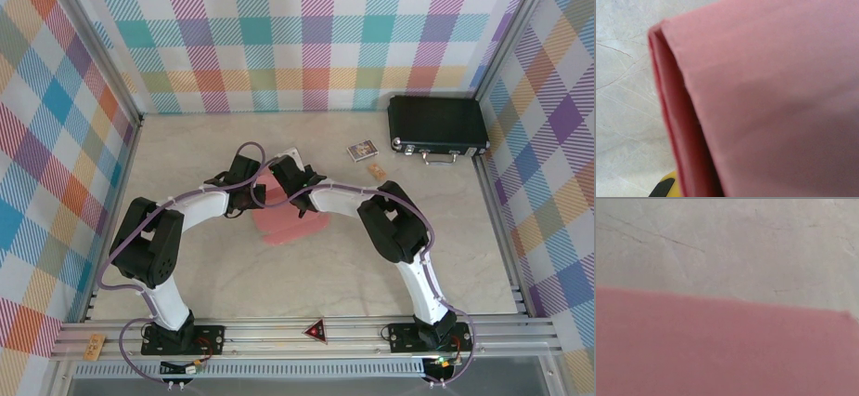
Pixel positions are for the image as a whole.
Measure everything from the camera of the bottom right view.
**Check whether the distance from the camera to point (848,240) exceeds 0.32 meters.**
No

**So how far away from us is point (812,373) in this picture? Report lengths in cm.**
Approximately 15.2 centimeters

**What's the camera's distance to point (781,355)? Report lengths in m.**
Approximately 0.149 meters

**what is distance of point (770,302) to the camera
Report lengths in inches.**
Approximately 7.0 inches

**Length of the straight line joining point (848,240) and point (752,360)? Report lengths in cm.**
Approximately 11.2 centimeters

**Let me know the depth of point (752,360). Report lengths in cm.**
Approximately 14.0 centimeters

